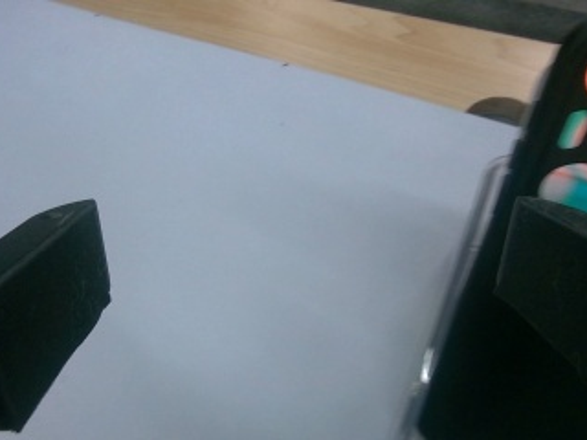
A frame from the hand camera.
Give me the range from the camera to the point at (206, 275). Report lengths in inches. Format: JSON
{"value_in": 8.8}
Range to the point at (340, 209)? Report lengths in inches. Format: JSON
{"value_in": 9.1}
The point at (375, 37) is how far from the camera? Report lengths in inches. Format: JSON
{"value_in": 12.7}
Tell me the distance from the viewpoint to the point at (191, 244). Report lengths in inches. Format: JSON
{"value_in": 9.2}
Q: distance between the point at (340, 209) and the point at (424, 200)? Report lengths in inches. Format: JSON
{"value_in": 1.8}
